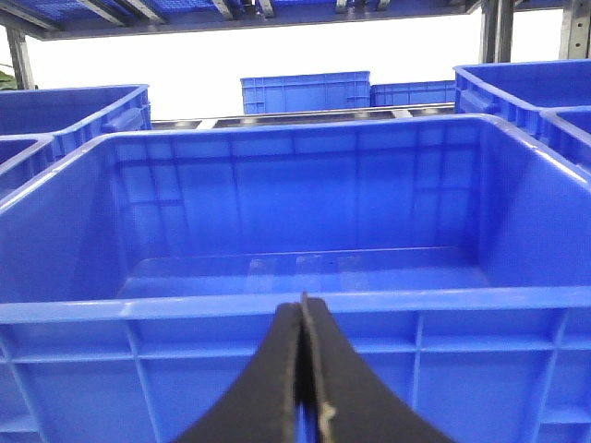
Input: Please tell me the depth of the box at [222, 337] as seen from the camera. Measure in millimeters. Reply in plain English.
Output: Roughly 220 millimetres from the viewpoint.
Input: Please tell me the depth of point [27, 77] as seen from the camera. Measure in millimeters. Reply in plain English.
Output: Roughly 1999 millimetres from the viewpoint.
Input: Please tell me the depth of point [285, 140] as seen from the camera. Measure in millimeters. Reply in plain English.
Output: Roughly 494 millimetres from the viewpoint.
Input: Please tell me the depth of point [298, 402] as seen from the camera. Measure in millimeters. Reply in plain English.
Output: Roughly 86 millimetres from the viewpoint.
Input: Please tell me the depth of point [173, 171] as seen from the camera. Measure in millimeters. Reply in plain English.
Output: Roughly 514 millimetres from the viewpoint.
